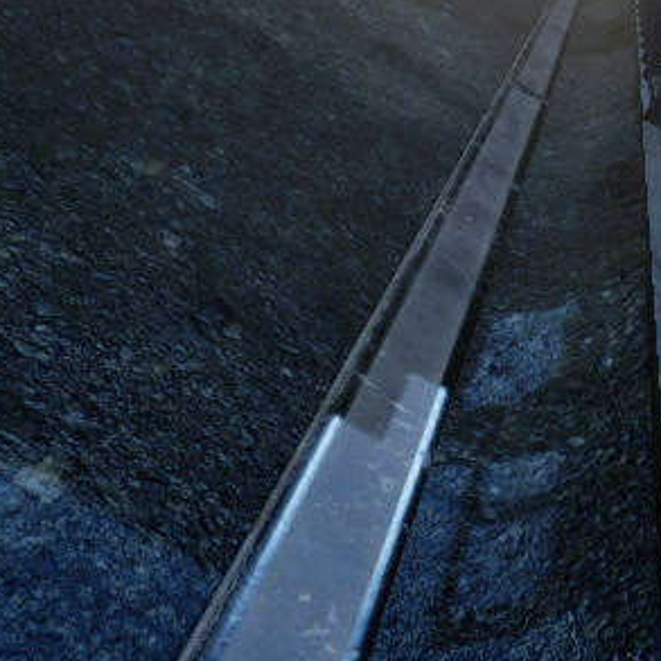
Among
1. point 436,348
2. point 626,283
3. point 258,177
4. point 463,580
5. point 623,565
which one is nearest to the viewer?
point 623,565

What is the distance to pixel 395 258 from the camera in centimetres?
697

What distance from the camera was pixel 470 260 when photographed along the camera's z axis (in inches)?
237

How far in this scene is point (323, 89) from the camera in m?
8.99

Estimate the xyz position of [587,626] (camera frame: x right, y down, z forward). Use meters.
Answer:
(1.42, 1.58, 4.06)

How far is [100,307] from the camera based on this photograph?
5.28 meters

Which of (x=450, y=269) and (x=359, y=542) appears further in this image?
(x=450, y=269)

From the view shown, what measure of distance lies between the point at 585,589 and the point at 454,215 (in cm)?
339

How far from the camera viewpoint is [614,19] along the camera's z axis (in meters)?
17.4

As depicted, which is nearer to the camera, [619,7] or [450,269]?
[450,269]

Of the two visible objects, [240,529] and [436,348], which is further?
[436,348]

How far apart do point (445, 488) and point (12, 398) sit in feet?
9.00

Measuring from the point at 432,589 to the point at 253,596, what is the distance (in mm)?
1440

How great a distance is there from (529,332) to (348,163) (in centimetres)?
285

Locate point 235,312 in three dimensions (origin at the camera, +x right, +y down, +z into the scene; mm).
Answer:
(-681, -176, 5705)

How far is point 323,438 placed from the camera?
13.8 feet

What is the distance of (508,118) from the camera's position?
875 centimetres

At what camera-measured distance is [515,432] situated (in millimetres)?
5491

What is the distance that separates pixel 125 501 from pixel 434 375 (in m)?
1.96

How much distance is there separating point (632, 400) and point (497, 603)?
185cm

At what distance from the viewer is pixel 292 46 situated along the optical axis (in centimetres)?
955

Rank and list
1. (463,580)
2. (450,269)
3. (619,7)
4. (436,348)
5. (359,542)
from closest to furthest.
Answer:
(359,542), (463,580), (436,348), (450,269), (619,7)

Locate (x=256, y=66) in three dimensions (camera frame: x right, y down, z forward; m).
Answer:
(-0.89, -3.27, 8.72)
